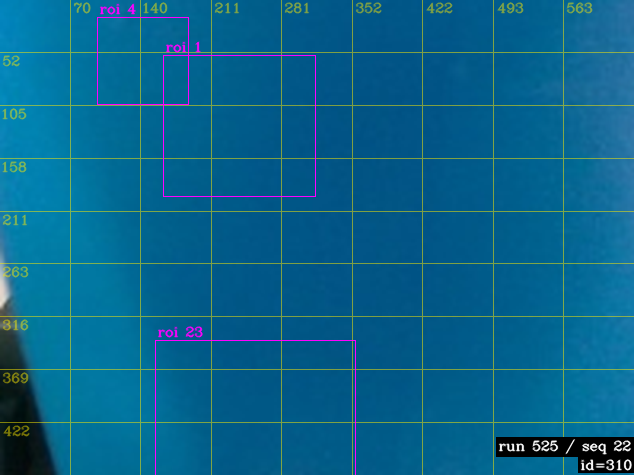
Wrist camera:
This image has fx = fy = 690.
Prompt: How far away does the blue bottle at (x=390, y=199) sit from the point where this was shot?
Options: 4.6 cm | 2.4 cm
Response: 4.6 cm

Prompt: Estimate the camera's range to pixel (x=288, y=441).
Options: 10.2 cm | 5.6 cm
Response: 5.6 cm

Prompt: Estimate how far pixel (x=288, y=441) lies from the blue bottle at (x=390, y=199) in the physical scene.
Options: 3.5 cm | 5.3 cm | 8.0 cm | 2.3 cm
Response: 2.3 cm

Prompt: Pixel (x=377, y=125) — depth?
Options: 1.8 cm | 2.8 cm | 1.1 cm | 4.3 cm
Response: 4.3 cm

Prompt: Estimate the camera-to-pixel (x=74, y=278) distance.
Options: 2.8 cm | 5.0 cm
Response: 5.0 cm

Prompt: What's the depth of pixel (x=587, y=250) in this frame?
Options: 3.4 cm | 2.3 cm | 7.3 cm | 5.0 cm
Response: 5.0 cm

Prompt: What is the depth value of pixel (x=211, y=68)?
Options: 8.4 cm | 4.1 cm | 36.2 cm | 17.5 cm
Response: 4.1 cm

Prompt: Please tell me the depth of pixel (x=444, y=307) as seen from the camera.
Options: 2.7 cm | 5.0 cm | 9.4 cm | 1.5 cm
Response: 5.0 cm

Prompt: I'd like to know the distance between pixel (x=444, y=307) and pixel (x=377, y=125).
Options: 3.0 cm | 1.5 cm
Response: 1.5 cm

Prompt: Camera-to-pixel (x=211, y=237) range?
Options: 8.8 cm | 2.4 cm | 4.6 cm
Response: 4.6 cm

